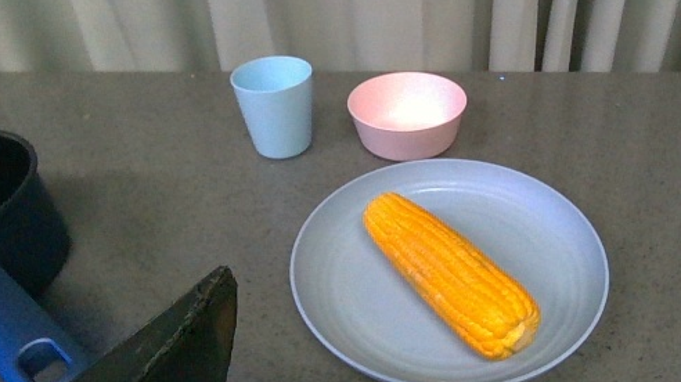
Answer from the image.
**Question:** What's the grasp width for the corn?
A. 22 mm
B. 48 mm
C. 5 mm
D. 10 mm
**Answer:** B

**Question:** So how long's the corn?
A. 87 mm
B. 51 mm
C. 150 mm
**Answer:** C

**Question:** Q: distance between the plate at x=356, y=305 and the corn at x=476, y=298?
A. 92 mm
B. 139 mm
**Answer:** A

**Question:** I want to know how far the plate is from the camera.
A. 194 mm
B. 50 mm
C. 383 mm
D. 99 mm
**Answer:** C

